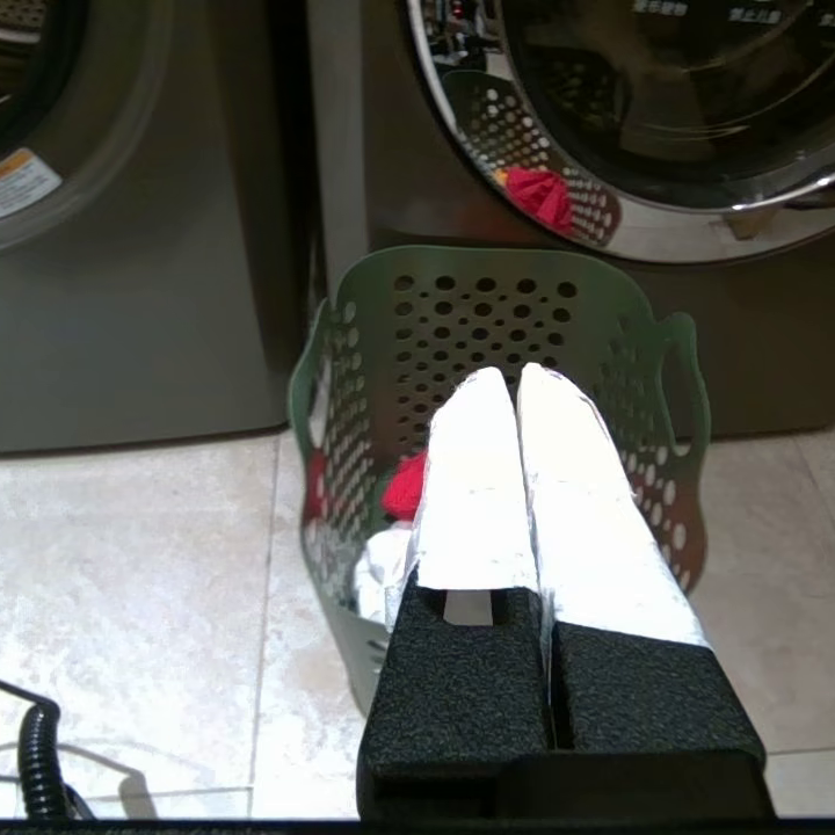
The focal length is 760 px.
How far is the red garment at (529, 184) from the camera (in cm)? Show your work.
Physical size ≈ 7.0 cm
Edges: (507, 169), (570, 212)
Apparent size = √((570 - 507)² + (212 - 169)²) = 76 px
Distance from the camera = focal length · physical size / apparent size = 760 · 7.0 / 76 = 70.0 cm
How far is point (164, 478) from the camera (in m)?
0.874
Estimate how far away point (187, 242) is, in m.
0.703
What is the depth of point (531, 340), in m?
0.767
